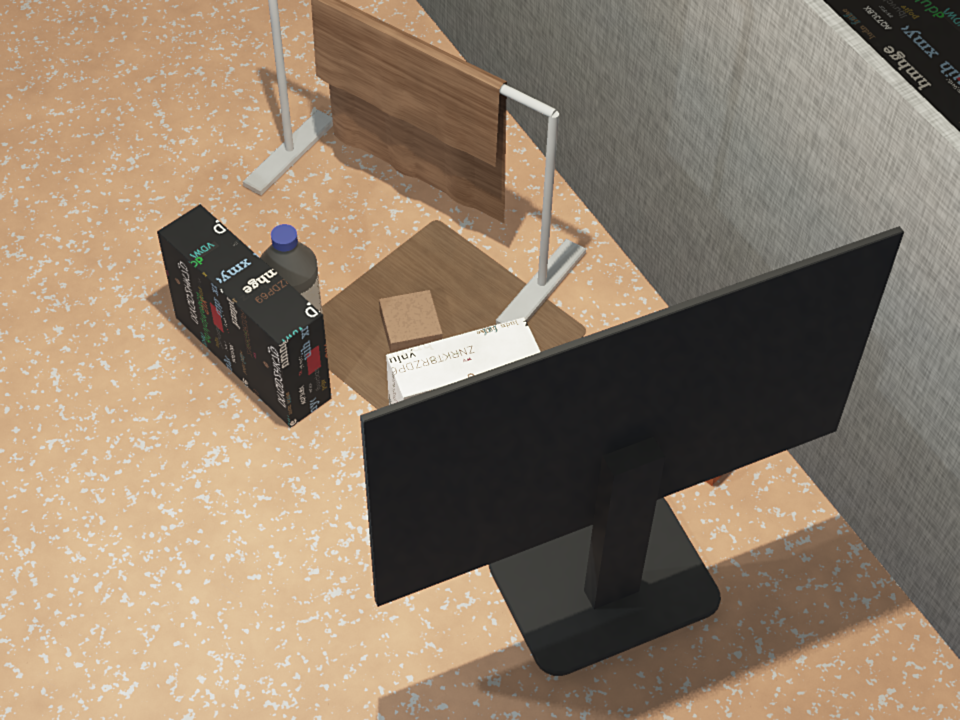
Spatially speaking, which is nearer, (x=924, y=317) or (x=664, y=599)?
(x=664, y=599)

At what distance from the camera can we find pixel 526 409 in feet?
4.746

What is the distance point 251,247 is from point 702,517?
670 mm

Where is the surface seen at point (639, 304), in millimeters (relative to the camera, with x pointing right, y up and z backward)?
(198, 69, -2034)

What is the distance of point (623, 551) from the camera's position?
1.690 m

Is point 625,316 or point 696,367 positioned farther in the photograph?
point 625,316

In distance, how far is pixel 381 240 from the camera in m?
2.090

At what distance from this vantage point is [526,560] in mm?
1806

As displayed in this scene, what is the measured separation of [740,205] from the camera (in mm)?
2298

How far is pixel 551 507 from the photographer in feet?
5.276

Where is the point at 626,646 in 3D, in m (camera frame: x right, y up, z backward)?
(0.156, -0.306, -1.746)

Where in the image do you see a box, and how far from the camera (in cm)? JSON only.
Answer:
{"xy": [410, 320], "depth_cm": 197.9}

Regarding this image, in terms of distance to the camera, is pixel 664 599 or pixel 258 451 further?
pixel 258 451

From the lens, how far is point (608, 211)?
2694 millimetres

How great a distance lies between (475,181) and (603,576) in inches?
21.28

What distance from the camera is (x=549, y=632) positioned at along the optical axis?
175.4cm

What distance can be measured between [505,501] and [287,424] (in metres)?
0.441

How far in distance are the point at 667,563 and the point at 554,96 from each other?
1111 millimetres
